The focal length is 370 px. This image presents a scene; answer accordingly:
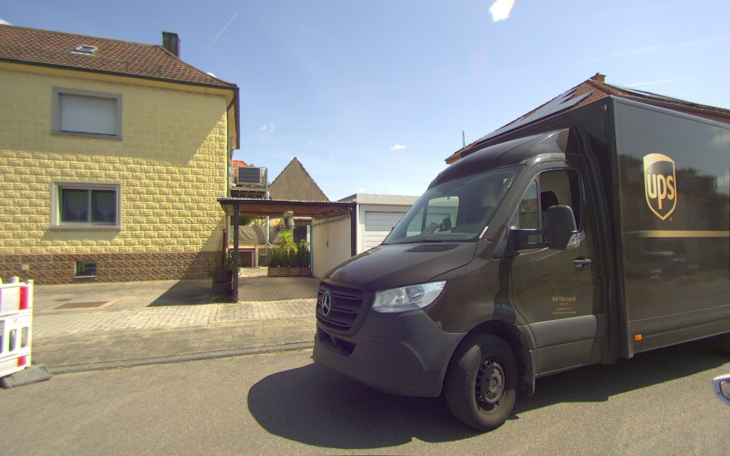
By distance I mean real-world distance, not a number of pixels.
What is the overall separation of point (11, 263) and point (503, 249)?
14.6 metres

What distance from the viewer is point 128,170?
1253 centimetres

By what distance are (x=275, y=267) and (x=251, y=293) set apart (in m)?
4.74

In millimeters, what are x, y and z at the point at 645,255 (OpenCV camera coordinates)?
(2716, 236, 3660)

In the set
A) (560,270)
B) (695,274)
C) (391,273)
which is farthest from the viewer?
(695,274)

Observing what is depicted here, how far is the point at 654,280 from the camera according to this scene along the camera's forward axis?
3827 mm

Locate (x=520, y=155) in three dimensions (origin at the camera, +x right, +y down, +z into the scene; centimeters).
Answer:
(149, -70, 365)

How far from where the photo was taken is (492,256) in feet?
10.1

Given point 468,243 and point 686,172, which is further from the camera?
point 686,172

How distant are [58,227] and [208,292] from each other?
21.0 feet

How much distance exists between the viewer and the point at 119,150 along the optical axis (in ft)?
40.8

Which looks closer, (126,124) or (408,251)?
(408,251)

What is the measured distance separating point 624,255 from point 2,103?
16149 millimetres

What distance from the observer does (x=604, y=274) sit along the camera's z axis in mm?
3547

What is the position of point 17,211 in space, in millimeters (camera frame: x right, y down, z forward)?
(-10804, -572, 11538)

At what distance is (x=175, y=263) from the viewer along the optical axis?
42.5 feet

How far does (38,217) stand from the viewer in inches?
461

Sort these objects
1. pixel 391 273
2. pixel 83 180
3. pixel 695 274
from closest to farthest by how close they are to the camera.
pixel 391 273 → pixel 695 274 → pixel 83 180

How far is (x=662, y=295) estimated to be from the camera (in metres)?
3.80

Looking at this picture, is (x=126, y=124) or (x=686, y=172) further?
(x=126, y=124)

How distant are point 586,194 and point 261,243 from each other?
55.3 ft

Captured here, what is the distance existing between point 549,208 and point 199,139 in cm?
1250

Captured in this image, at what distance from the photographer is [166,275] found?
12.9 metres
